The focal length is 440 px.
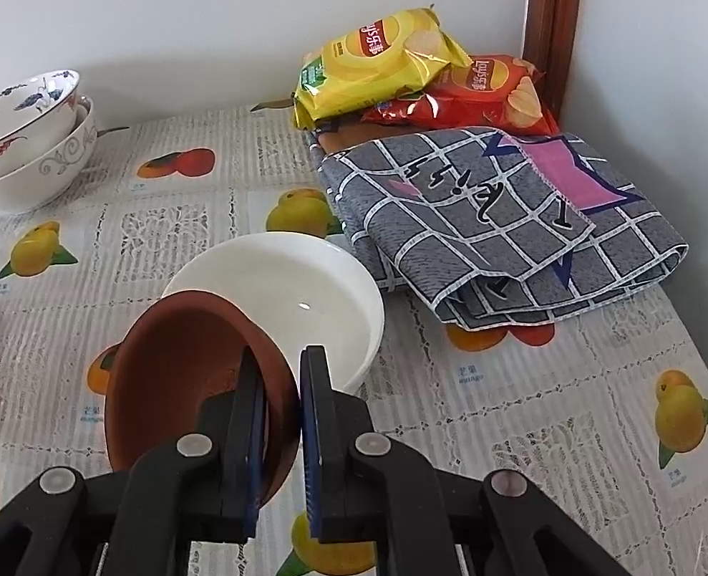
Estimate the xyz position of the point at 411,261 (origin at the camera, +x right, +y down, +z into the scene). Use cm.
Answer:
(3.4, -1.5, 26.0)

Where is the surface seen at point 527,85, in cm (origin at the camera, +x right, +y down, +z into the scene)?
(18.1, -19.5, 38.7)

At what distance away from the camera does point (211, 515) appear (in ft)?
0.22

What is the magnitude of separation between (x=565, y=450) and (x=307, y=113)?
0.38 metres

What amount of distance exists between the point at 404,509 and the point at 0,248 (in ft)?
1.44

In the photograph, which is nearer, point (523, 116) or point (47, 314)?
point (47, 314)

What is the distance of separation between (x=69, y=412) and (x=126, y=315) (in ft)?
0.28

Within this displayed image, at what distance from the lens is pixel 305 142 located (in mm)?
443

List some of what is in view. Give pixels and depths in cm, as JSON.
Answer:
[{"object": "checked cloth", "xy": [504, 218], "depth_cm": 32.8}, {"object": "white bowl", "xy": [296, 297], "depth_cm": 27.2}]

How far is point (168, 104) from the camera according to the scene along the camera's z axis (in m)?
0.49

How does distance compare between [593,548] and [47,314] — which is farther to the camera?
[47,314]

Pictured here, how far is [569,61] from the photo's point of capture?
51.1 cm

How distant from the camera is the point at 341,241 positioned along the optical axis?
0.35 metres

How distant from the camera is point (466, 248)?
286 mm

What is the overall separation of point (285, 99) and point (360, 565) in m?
0.50

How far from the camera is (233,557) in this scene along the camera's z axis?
0.646 ft

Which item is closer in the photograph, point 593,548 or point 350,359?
point 593,548

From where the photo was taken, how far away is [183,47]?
0.44 metres
